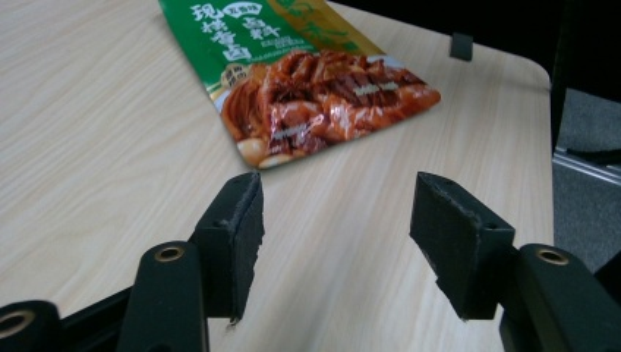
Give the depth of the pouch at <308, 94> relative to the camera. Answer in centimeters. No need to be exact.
about 23 centimeters
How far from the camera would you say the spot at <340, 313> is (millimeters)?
about 155 millimeters
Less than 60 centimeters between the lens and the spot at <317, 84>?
yes
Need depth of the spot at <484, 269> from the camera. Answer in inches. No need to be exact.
about 3 inches
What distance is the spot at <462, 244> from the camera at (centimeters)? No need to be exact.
about 8 centimeters
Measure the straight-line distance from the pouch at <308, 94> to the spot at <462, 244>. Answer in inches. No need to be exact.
about 7 inches
